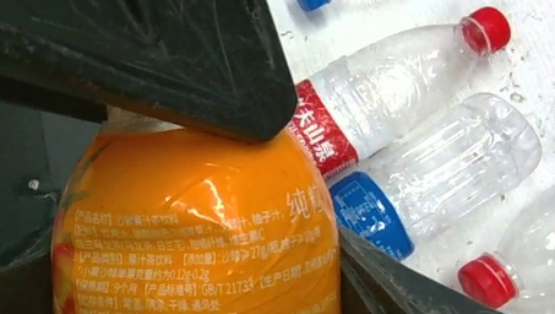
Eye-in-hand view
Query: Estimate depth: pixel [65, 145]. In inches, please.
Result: Roughly 16.0 inches.
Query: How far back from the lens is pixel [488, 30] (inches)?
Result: Roughly 15.2 inches.
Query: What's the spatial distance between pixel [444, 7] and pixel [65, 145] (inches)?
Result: Roughly 12.5 inches.
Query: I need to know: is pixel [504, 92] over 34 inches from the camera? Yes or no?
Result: No.
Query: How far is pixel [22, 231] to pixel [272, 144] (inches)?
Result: Roughly 13.9 inches.
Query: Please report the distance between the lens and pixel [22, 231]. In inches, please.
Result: Roughly 15.4 inches.
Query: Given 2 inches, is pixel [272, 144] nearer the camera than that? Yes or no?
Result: No.
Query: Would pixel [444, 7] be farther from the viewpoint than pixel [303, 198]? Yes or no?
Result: Yes.
